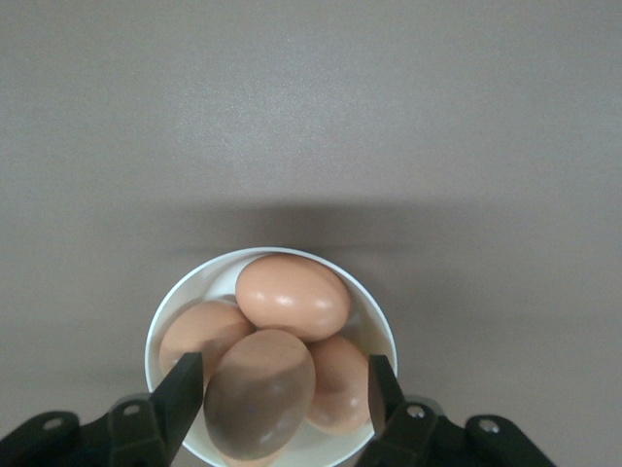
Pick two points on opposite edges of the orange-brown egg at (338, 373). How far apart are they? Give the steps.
Actual span ≈ 4.6 cm
Edges: (338, 335), (338, 434)
Span in the image = 434 − 335 = 99 px
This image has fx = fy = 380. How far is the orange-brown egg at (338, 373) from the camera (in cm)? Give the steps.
Distance from the camera = focal length × actual span ÷ span in the image = 380 × 4.6 ÷ 99 = 17.7 cm
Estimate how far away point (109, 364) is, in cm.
22.5
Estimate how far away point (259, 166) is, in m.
0.204
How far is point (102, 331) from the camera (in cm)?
22.1
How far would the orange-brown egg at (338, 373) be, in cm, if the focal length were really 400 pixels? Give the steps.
Distance from the camera = focal length × actual span ÷ span in the image = 400 × 4.6 ÷ 99 = 18.6 cm
